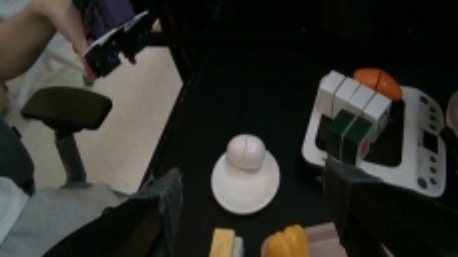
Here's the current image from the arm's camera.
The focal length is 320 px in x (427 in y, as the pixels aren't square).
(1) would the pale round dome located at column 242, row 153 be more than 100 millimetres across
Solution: No
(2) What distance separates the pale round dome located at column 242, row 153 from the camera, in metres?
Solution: 0.447 metres
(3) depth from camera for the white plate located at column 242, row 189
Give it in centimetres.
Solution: 44.2 centimetres
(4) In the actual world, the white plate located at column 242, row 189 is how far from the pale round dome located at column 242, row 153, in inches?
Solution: 1.5 inches
